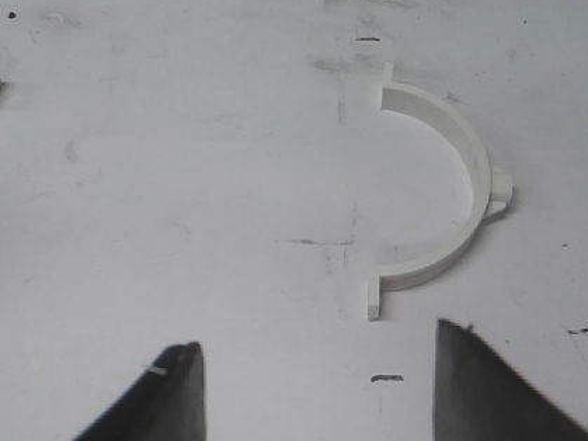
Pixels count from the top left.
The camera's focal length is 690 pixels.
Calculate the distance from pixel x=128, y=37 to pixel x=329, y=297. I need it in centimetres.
22.0 cm
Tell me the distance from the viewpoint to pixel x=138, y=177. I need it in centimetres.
39.7 cm
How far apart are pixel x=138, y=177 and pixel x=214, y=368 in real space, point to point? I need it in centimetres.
12.2 cm
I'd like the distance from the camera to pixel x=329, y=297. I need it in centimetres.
35.6 cm
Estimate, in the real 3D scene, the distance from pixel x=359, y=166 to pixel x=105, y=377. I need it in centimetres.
17.5 cm
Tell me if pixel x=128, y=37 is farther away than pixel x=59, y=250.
yes
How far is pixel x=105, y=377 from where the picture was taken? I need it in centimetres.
34.4 cm
